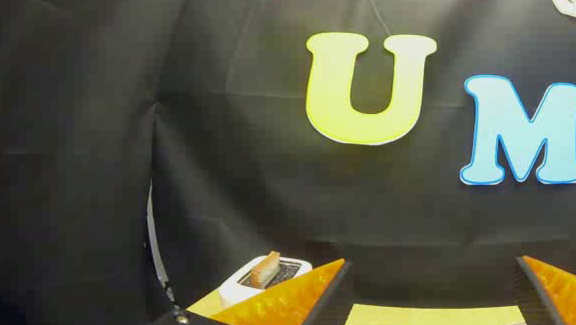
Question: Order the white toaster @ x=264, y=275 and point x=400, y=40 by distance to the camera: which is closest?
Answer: white toaster @ x=264, y=275

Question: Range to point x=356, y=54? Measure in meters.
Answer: 0.73

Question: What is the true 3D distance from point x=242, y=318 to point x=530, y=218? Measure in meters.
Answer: 0.74

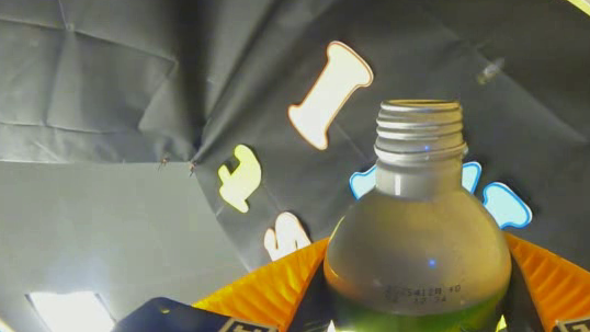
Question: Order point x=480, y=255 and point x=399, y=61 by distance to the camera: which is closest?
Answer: point x=480, y=255

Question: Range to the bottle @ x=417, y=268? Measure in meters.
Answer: 0.10

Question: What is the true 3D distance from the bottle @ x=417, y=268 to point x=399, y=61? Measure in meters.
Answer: 0.68

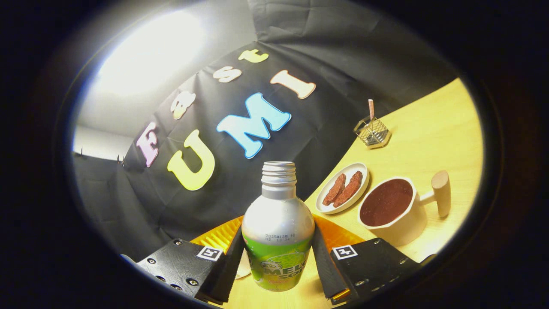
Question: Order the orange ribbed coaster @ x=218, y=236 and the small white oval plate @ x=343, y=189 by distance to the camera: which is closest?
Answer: orange ribbed coaster

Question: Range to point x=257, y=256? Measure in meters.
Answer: 0.09

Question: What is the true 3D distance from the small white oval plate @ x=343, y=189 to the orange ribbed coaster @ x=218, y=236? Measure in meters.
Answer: 0.34

